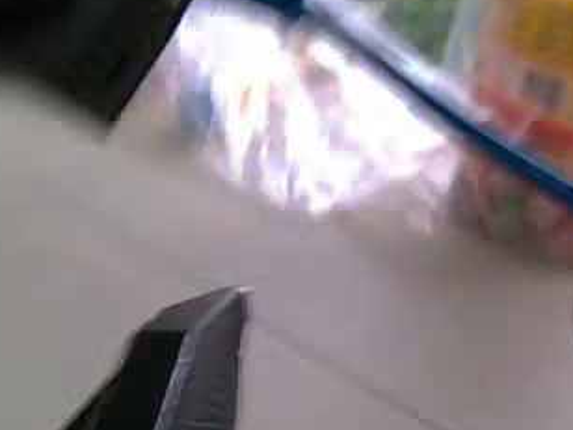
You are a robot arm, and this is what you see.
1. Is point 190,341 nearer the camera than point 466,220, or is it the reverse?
Point 190,341.
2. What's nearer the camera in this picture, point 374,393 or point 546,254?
Point 374,393.
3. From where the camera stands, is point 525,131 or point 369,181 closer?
Point 525,131.
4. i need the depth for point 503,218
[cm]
Approximately 42.3 cm.
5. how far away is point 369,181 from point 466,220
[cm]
Approximately 6.6 cm.
